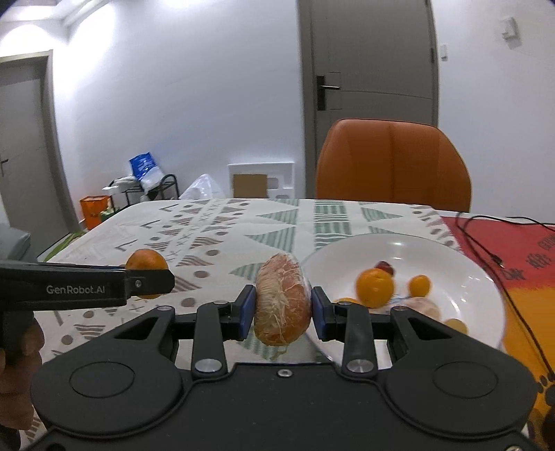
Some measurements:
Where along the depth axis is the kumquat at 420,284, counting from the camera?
0.23 m
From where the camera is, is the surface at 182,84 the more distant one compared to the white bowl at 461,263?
yep
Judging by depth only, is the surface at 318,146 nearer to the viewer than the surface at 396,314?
nope
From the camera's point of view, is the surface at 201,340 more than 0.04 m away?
yep
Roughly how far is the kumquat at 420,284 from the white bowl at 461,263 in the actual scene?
0.06 m
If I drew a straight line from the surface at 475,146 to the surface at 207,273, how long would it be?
1.30 m
